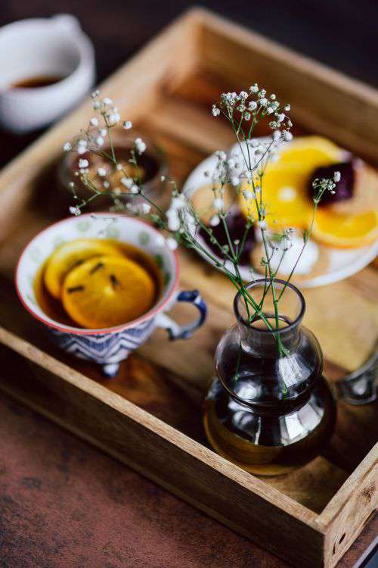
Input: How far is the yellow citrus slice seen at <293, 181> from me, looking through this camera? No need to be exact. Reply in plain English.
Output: It's roughly 79 centimeters from the lens.
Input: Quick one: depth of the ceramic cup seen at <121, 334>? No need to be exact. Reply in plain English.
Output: Close to 65 centimeters.
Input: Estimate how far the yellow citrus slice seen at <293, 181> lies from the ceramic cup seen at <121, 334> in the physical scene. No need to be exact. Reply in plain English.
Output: My estimate is 21 centimeters.
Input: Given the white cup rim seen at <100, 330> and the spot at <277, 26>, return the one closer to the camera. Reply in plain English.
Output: The white cup rim seen at <100, 330> is nearer.
